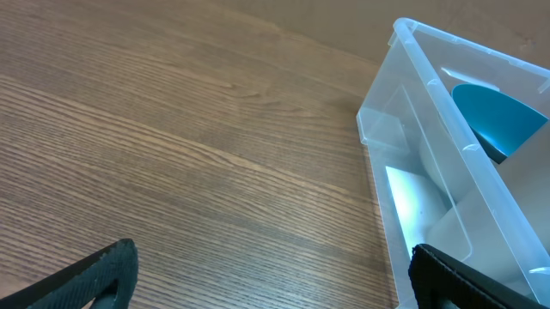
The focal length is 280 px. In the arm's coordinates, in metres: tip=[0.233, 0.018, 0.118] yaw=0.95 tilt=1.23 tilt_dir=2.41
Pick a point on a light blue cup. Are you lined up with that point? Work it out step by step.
Light blue cup: pixel (504, 121)
Going straight down, the gripper lands: below the image
Gap right in the image ~ 0.327 m
Gap up in the image ~ 0.240 m
Image right, in the arm's axes = (cos(yaw), sin(yaw)) = (cos(0.95), sin(0.95)) = (0.582, 0.813)
Image up, in the arm's axes = (-sin(yaw), cos(yaw)) = (-0.813, 0.582)
Move = gap right * image right + gap up * image up = 0.327 * (0.582, 0.813) + 0.240 * (-0.813, 0.582) = (-0.005, 0.406) m
New position = tip + move = (0.233, 0.018) + (-0.005, 0.406) = (0.228, 0.424) m
Length of the move = sqrt((-0.005)**2 + 0.406**2) = 0.406 m
Lined up (within 0.02 m)? 0.406 >= 0.02, so no
